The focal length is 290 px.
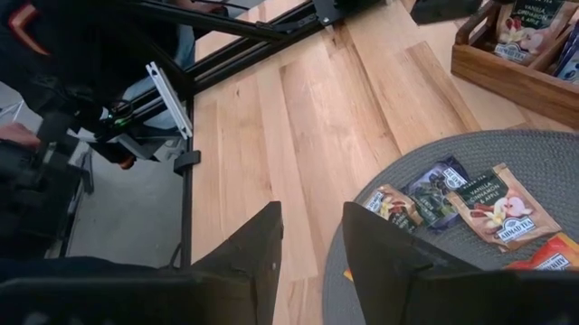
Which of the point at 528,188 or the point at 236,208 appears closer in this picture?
the point at 528,188

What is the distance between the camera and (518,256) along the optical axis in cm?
27.3

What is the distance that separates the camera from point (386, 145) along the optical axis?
383 millimetres

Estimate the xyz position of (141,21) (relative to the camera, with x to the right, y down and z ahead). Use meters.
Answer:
(-0.256, -0.253, 0.513)

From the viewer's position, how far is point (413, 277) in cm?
6.0

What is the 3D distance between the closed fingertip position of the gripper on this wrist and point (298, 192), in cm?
30.2

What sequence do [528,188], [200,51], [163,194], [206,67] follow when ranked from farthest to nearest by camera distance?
[163,194]
[200,51]
[206,67]
[528,188]

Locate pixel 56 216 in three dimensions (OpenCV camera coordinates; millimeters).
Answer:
(-1561, 350, 1967)

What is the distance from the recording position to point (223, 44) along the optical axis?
25.65 inches

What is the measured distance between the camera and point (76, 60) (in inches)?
23.08

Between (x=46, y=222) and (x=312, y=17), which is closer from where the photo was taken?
(x=312, y=17)

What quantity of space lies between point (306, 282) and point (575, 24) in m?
0.394

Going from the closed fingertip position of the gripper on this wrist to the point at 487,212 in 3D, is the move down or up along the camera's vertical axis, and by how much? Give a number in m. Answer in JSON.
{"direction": "down", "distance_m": 0.029}

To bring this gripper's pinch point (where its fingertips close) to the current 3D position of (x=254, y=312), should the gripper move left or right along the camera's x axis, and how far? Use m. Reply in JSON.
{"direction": "left", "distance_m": 0.017}

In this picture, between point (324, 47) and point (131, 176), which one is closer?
point (324, 47)

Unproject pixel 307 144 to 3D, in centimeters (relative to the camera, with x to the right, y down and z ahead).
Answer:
(3.0, -2.9, 43.8)

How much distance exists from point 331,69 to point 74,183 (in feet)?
7.709

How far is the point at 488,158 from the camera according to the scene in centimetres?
32.1

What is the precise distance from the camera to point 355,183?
14.92 inches

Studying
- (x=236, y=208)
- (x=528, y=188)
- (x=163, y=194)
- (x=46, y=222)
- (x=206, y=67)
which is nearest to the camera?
(x=528, y=188)

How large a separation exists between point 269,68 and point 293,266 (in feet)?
1.193

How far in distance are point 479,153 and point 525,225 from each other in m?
0.089

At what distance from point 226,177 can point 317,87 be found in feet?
0.689

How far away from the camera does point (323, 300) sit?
0.334 m

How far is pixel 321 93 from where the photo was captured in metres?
0.469

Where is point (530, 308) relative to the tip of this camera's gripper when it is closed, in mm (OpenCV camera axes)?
(20, 0, -73)

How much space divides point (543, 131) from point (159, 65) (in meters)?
0.586
